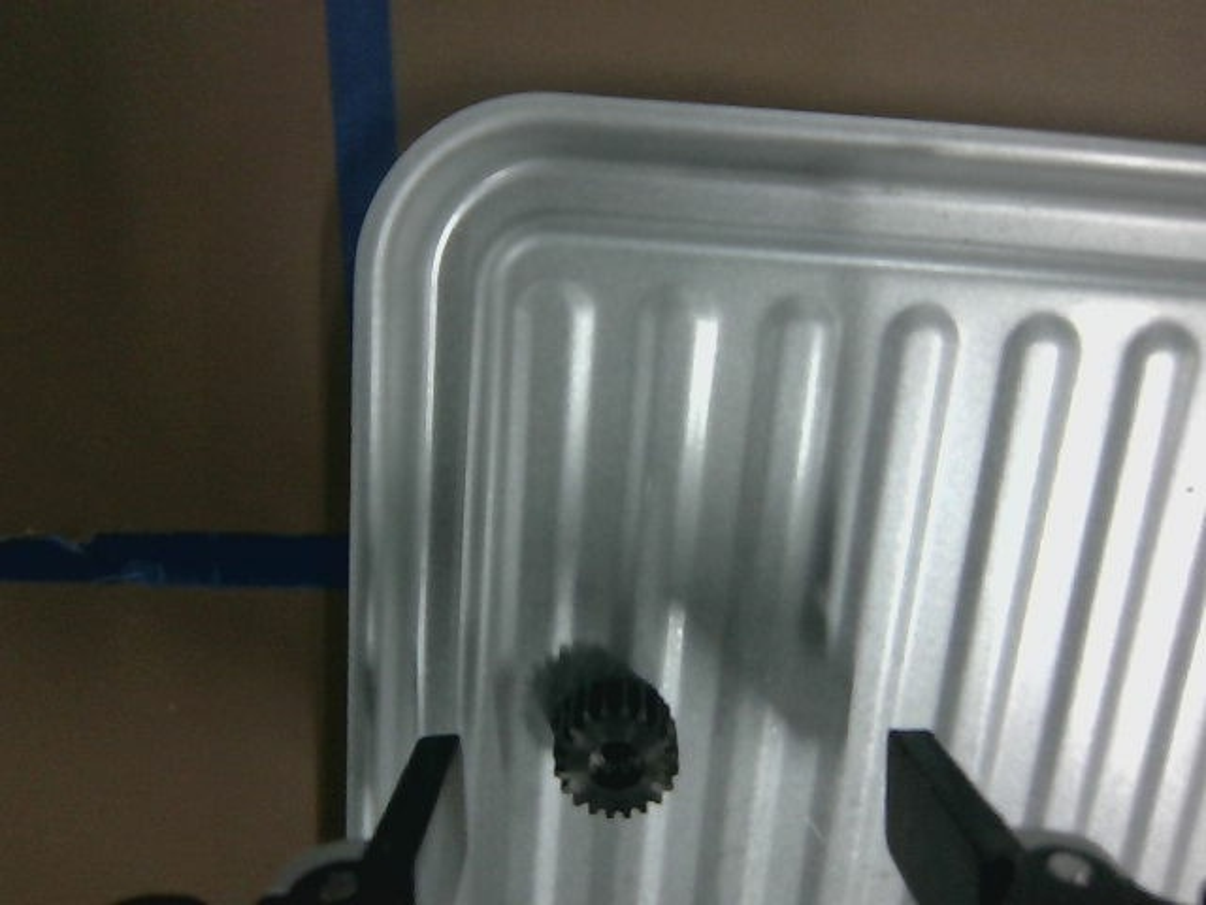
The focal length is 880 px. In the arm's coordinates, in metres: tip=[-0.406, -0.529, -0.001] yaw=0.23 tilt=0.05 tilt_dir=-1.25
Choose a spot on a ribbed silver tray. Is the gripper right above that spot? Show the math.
Ribbed silver tray: at (805, 413)
Where the gripper would land: (671, 768)
Error right in the image ≈ 0.023 m
Error up in the image ≈ 0.066 m
Image right, in the arm's axes = (cos(yaw), sin(yaw)) = (cos(0.23), sin(0.23)) = (0.974, 0.228)
Image up, in the arm's axes = (-sin(yaw), cos(yaw)) = (-0.228, 0.974)
Move = error right × image right + error up × image up = 0.023 × (0.974, 0.228) + 0.066 × (-0.228, 0.974) = (0.007, 0.070) m
Goal = tip + move = (-0.406, -0.529) + (0.007, 0.070) = (-0.399, -0.459) m
Length of the move = √(0.007² + 0.070²) = 0.070 m
Lined up (within 0.02 m)? 0.070 ≥ 0.02, so no
